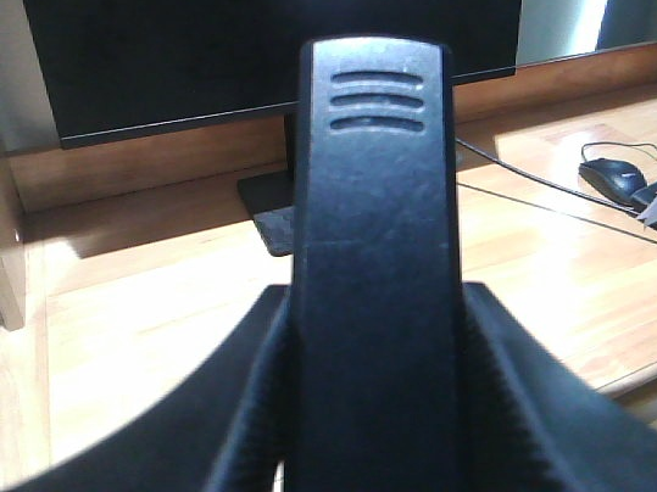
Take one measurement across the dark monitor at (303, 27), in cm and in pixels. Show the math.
True span ≈ 54.5 cm
Edge pixels: (29, 27), (518, 27)
Span in pixels = 518 − 29 = 489 px
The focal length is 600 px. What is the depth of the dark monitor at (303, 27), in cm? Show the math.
Depth = focal length × true span ÷ span in pixels = 600 × 54.5 ÷ 489 = 66.9 cm
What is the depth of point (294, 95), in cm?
68.0
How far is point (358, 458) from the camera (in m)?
0.078
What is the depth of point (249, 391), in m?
0.078
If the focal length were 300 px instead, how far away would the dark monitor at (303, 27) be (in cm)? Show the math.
Depth = focal length × true span ÷ span in pixels = 300 × 54.5 ÷ 489 = 33.4 cm
